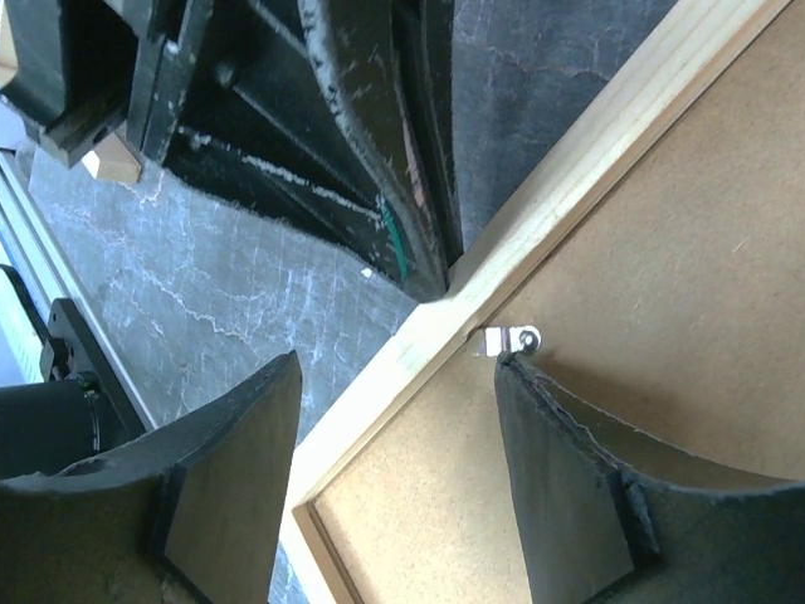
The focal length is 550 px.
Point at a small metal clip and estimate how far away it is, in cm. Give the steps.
Pixel: (497, 340)
Opposite edges: (477, 342), (540, 340)
Size in the image = √((540 - 477)² + (342 - 340)²) = 63 px
True size ≈ 1.9 cm
Depth = focal length · true size / size in the image = 550 · 1.9 / 63 = 16.6 cm
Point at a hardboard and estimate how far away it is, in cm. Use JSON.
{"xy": [730, 305], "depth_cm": 11.8}
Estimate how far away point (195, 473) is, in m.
0.074
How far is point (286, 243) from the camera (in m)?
0.233
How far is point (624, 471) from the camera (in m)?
0.070
